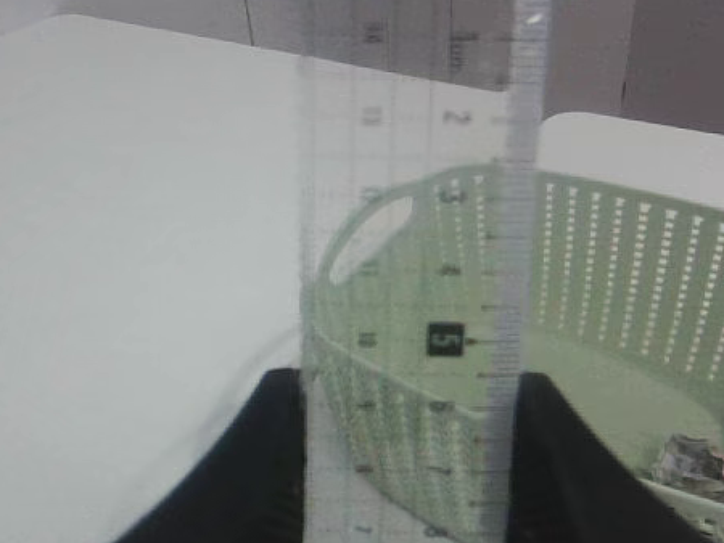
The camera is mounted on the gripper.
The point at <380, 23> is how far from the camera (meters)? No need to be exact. 0.10 m from the camera.
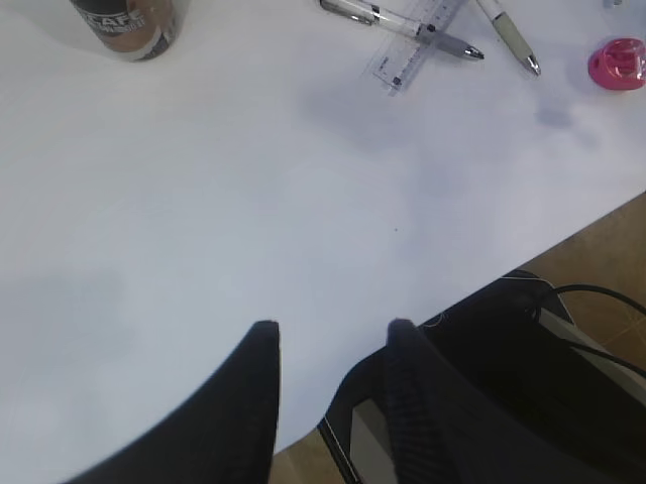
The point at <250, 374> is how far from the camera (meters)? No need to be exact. 0.09 m from the camera.
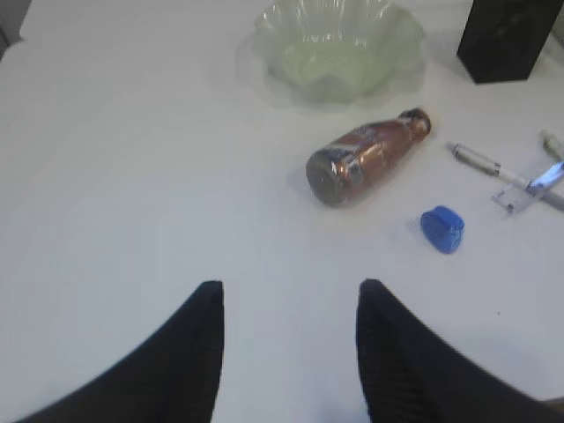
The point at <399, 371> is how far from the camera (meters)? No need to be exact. 0.08 m from the camera.
